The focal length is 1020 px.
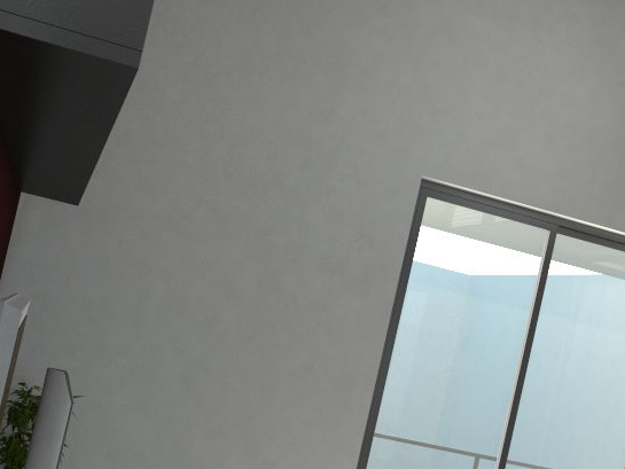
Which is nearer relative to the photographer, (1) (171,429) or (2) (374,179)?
(1) (171,429)

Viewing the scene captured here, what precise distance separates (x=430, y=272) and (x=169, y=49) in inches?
81.4

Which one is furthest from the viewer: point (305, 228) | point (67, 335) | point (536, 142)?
point (536, 142)

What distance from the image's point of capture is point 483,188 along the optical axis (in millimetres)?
6366

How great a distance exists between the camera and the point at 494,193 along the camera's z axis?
638 centimetres

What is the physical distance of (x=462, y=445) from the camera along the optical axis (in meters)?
6.37

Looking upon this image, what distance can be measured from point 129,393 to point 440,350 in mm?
1956

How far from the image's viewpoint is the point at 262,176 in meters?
6.01

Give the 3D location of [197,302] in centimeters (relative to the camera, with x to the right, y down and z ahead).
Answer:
(-66, 39, 588)

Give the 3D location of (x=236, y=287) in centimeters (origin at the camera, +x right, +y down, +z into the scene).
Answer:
(-44, 31, 594)

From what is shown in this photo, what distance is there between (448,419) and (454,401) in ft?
0.38

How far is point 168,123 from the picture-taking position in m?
5.89

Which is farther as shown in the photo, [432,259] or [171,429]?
[432,259]

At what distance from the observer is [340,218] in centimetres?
612

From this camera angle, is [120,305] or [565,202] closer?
[120,305]

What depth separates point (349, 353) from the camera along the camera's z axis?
6102 millimetres

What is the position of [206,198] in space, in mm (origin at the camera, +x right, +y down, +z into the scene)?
(-609, -202, 5926)

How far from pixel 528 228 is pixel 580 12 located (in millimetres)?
1418

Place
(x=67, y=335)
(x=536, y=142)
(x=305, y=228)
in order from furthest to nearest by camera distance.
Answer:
(x=536, y=142) → (x=305, y=228) → (x=67, y=335)

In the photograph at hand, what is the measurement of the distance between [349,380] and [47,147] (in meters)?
3.24

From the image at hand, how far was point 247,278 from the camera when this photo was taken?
5.96 metres

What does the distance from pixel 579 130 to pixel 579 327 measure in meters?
1.28

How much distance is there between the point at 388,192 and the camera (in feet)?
20.4
